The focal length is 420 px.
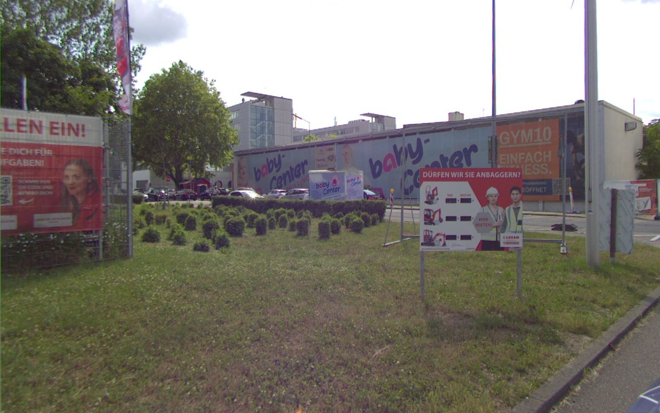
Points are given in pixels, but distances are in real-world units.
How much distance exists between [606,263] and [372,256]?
158 inches

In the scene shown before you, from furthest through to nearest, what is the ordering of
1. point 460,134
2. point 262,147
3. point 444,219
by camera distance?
1. point 262,147
2. point 460,134
3. point 444,219

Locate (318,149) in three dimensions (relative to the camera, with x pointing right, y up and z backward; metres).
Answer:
(-1.48, 6.75, -51.44)

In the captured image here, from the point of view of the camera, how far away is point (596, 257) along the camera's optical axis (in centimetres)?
823

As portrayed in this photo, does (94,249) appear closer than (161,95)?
Yes

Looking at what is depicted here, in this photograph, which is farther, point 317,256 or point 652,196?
point 652,196

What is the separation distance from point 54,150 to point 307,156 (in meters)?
47.2

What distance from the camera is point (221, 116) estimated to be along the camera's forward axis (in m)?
75.1

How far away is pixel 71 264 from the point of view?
631 centimetres

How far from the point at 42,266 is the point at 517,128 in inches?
1364

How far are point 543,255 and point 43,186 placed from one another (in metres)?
8.88

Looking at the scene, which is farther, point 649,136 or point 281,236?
point 649,136

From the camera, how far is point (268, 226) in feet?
45.7

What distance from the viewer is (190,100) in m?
63.9

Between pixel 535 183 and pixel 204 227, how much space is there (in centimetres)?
2978

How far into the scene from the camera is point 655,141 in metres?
37.3

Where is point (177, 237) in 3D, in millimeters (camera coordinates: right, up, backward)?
(-3340, -645, -9134)

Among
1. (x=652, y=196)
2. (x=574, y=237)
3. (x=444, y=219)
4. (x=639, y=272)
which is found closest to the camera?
(x=444, y=219)

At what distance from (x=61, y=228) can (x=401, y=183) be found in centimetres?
3815

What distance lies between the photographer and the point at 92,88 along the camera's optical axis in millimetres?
28541

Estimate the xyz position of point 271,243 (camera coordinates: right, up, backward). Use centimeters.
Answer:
(-149, -90, -1080)

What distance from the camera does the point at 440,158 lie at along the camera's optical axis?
129 ft

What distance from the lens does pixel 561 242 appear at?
1029cm
